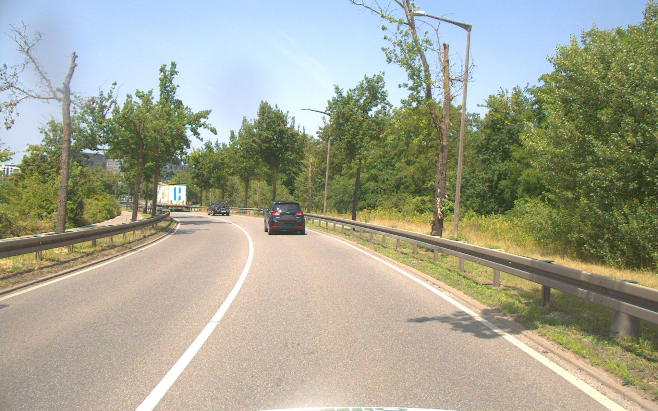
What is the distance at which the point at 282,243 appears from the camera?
20718 mm

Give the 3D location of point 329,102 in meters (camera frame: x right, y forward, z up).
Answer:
(-0.26, 27.81, 4.76)

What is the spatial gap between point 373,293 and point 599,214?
30.2ft

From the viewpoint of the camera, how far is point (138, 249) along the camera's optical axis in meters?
18.2

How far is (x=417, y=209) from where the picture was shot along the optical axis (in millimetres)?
45900

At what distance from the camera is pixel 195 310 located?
8095 mm

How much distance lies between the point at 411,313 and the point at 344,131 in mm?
19319

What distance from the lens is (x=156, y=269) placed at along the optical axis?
43.6 ft

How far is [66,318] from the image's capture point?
763 cm

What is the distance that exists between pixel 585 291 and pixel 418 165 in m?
45.8

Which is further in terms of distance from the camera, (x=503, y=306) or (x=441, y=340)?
(x=503, y=306)

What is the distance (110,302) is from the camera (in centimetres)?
871

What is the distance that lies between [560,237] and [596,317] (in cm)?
1126

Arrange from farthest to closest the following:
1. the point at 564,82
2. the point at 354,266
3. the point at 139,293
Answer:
the point at 564,82, the point at 354,266, the point at 139,293

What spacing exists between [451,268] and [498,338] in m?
6.53

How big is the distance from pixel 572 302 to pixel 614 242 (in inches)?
344

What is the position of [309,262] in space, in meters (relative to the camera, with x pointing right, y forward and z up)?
(-0.67, 14.85, -1.54)

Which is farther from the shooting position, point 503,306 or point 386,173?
point 386,173

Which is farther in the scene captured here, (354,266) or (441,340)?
(354,266)

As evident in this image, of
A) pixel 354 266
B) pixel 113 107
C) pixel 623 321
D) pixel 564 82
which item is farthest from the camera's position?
pixel 113 107

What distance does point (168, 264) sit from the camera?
14224 mm

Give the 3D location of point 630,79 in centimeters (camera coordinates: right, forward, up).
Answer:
(774, 1448, 305)

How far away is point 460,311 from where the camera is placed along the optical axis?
8041 mm
